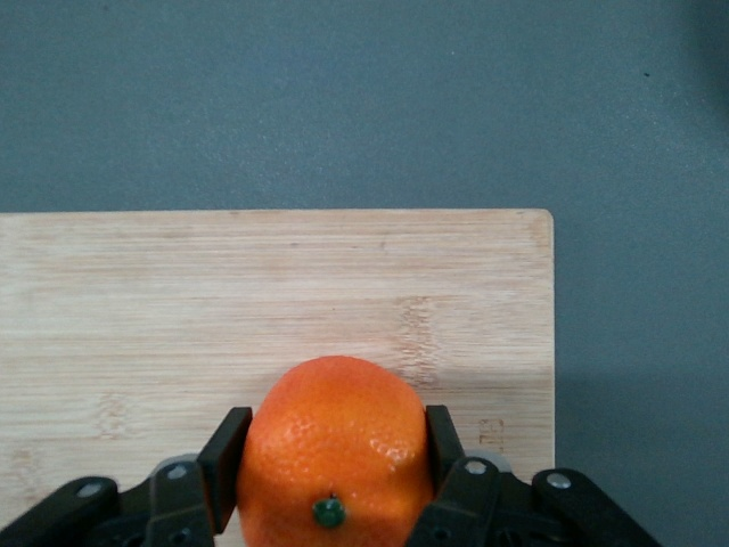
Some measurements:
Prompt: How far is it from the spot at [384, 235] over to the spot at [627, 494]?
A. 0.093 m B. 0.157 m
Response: B

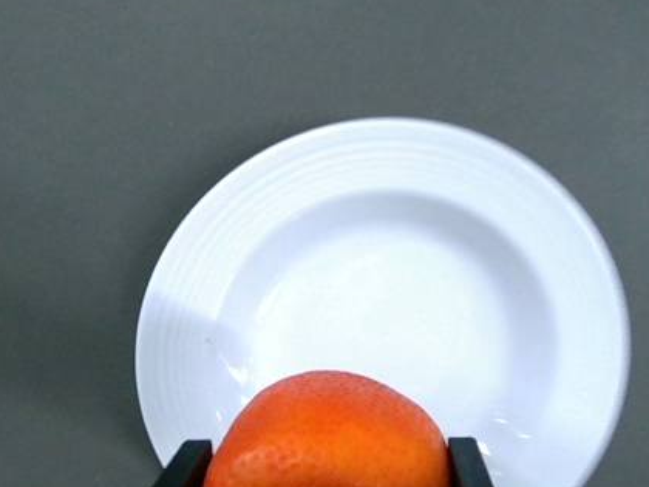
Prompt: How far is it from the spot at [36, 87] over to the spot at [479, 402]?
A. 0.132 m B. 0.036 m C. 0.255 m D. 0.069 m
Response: C

